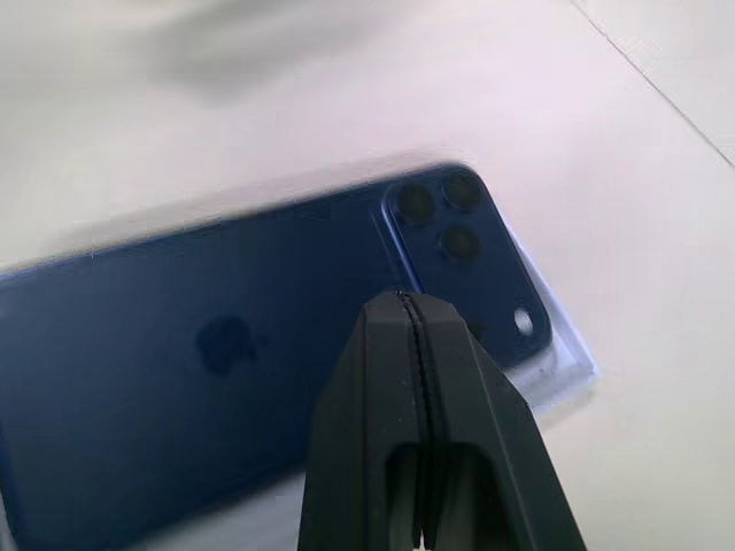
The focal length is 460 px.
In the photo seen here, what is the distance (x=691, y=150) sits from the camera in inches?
8.80

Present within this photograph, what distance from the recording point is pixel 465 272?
15.9 cm

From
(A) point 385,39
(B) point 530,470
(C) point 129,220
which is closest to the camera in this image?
(B) point 530,470

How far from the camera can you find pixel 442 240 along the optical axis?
0.16 m

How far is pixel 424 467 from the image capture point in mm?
59

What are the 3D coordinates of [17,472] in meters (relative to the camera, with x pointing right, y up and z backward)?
(-0.084, -0.048, -0.109)

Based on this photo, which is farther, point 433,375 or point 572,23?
point 572,23

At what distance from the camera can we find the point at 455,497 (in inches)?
2.39

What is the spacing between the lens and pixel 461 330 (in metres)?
0.07

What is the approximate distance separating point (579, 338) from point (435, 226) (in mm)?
66

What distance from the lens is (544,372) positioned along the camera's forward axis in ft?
0.51

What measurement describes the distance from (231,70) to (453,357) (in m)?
0.17

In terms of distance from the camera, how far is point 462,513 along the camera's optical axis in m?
0.06

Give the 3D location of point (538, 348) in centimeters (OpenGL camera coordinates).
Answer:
(6.1, -2.5, -15.6)

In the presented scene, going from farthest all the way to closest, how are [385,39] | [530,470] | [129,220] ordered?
[385,39] → [129,220] → [530,470]

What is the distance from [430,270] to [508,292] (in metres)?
0.03

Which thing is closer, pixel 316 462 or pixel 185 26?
pixel 316 462

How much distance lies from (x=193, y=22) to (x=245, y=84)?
42 mm

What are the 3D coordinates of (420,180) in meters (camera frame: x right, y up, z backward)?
(0.022, 0.036, -0.171)

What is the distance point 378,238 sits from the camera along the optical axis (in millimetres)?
158

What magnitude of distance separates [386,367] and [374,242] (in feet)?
0.31

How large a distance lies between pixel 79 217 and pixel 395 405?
0.459 feet

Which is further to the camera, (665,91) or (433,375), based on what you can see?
(665,91)
